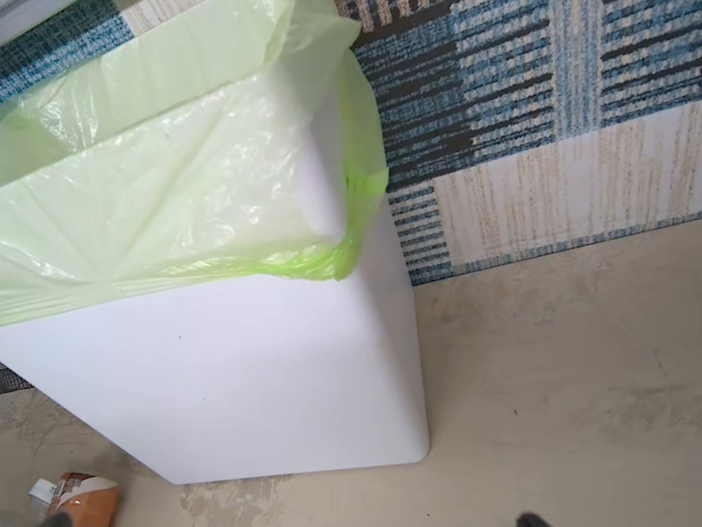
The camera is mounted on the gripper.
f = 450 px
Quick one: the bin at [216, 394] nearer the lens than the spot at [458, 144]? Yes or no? Yes.
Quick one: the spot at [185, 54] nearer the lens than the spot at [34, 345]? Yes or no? No.
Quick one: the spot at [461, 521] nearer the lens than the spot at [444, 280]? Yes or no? Yes.
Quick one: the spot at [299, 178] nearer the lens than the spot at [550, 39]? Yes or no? Yes.
